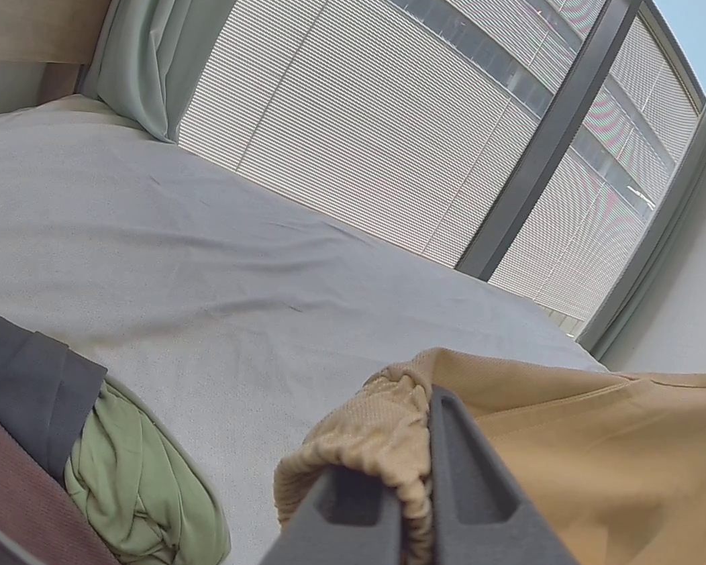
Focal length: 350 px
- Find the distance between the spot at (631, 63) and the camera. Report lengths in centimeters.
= 114.2
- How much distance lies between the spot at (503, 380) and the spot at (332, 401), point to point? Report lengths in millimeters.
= 355
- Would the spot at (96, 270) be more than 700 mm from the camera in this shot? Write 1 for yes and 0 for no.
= 0
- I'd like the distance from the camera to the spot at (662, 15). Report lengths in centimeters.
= 99.2
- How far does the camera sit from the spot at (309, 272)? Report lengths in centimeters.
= 70.5
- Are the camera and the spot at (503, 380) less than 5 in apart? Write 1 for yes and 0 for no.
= 1
